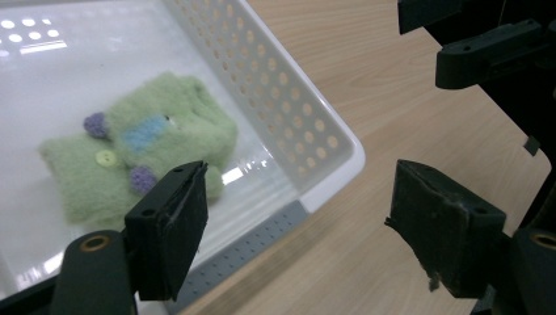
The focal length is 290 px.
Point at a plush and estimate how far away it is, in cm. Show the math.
Location: (164, 127)
Endpoints: (59, 186), (230, 119)
Apparent size = √((230 − 59)² + (186 − 119)²) = 184 px
Physical size ≈ 10.9 cm
Distance = focal length × physical size ÷ apparent size = 290 × 10.9 ÷ 184 = 17.2 cm
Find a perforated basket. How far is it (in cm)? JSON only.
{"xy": [84, 49], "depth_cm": 24.1}
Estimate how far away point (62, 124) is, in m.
0.206
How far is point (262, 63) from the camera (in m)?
0.223
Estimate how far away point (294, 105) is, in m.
0.215
